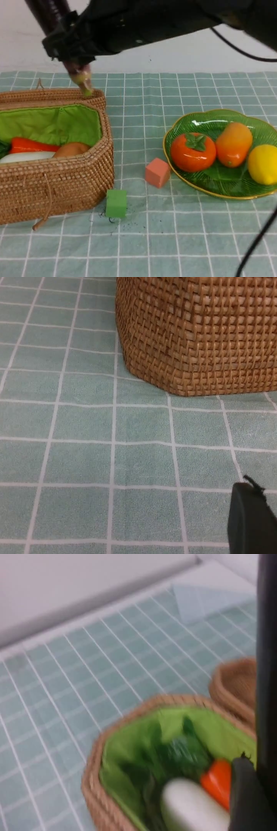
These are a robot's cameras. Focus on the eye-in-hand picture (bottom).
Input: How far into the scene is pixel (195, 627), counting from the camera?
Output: 68.6 centimeters
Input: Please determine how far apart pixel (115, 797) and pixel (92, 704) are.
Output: 25.2 centimeters
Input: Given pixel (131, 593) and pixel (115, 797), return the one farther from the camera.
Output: pixel (131, 593)
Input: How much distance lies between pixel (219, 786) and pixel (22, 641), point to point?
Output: 52.1 centimeters
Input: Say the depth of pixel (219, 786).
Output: 36.9 centimeters
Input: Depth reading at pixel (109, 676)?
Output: 61.5 centimeters
